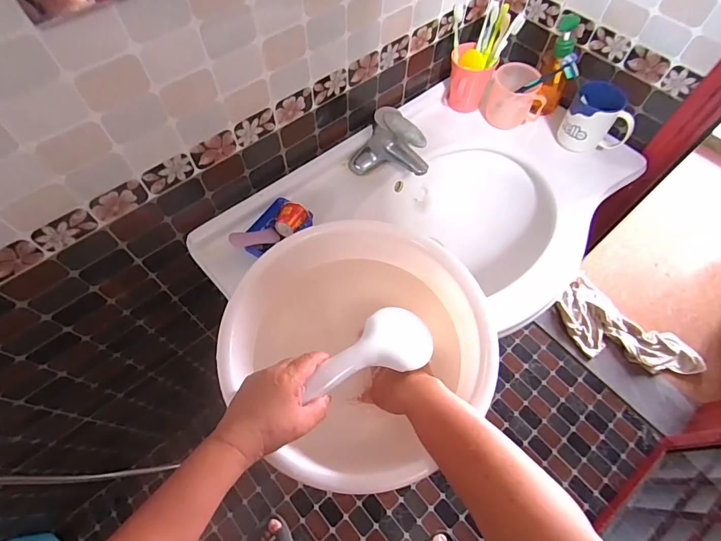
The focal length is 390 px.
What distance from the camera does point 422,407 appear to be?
1.378 ft

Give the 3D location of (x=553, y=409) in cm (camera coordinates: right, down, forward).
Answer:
(62.1, 44.7, 125.9)

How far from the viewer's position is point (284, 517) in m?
1.13

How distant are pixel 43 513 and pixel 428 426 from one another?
1.20 metres

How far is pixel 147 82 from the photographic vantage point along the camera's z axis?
463 millimetres

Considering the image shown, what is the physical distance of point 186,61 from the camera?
0.48 meters

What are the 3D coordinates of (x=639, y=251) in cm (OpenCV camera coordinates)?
(111.8, -7.4, 156.7)

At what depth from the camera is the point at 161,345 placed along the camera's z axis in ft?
2.83

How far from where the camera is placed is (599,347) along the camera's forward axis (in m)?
1.36

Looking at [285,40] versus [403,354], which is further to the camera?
[285,40]

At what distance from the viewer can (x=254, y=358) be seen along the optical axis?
21.31 inches

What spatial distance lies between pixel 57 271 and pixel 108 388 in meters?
0.40

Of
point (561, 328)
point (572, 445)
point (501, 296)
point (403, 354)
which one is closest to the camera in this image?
point (403, 354)

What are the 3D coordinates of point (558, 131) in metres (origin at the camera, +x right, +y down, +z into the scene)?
(0.400, -0.280, 0.794)

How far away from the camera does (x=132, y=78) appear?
44.8 centimetres

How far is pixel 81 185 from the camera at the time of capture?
19.49 inches

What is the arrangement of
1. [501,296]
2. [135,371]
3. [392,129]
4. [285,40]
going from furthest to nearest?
[135,371], [392,129], [501,296], [285,40]

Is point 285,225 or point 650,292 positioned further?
point 650,292

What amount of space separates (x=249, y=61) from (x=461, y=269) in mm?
399

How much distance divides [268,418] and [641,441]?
52.28 inches

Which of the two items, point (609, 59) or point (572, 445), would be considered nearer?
point (609, 59)

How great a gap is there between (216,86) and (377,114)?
28.2 cm

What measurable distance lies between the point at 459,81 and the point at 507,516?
2.467 feet
